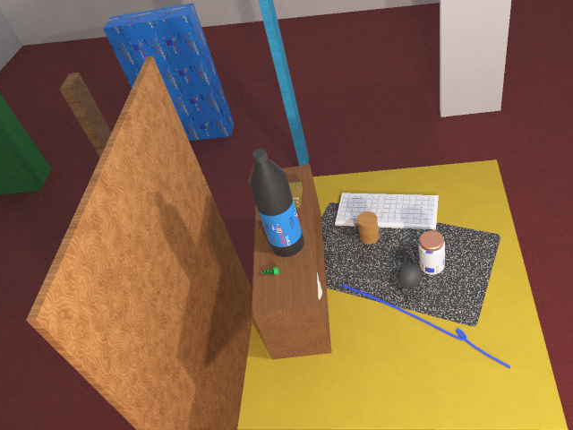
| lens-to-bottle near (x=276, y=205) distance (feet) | 4 |
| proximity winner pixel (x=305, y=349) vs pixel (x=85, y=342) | pixel (x=85, y=342) |
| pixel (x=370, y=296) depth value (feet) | 5 |
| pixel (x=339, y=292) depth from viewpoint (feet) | 5 |
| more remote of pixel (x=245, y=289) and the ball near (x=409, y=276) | pixel (x=245, y=289) |
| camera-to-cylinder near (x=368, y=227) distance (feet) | 5 |
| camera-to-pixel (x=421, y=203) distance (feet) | 5 |
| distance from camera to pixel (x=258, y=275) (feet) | 4 |
